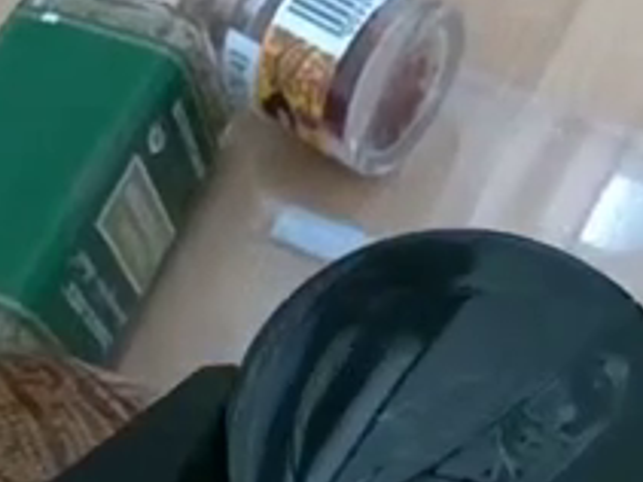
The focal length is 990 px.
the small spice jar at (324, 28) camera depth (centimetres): 19.3
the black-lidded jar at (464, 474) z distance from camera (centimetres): 7.9
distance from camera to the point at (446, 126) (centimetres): 21.6
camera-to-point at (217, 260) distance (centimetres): 20.9
